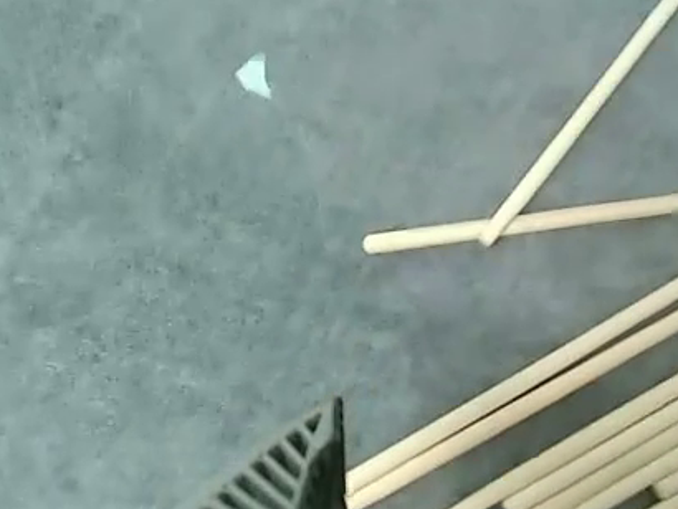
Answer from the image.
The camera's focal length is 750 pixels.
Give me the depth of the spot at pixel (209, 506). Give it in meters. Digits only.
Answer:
0.098
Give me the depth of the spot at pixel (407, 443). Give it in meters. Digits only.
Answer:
0.190
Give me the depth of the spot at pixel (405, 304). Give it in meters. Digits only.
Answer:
0.193
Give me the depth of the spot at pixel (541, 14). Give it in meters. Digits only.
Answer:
0.200
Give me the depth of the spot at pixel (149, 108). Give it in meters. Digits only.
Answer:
0.196
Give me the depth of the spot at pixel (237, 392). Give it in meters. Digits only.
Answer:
0.191
